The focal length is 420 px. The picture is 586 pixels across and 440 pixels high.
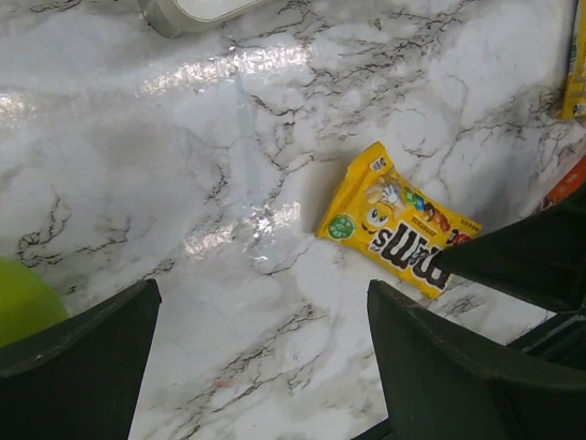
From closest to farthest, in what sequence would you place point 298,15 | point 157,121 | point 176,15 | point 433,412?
point 433,412 < point 176,15 < point 157,121 < point 298,15

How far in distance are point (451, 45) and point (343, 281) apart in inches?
6.79

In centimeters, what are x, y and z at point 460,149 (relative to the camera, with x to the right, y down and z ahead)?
(12.0, -5.0, 30.6)

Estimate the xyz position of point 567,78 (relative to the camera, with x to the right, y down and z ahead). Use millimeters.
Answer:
(221, -114, 347)

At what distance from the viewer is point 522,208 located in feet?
1.164

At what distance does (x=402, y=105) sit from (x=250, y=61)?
0.107 metres

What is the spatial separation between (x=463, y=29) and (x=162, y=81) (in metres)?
0.208

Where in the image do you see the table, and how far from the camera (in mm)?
(263,290), 243 mm

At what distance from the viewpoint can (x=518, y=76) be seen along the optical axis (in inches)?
12.76

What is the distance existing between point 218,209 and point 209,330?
0.068 metres

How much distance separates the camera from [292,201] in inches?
9.59

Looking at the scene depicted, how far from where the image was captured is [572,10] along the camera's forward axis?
0.342 metres

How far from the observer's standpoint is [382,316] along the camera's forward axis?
0.131 metres

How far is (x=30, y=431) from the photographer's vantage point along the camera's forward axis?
71 mm

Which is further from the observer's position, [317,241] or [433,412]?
[317,241]

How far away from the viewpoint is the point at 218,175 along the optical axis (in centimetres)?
21.9

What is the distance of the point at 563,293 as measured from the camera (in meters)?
0.257

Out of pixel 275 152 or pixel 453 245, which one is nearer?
pixel 275 152
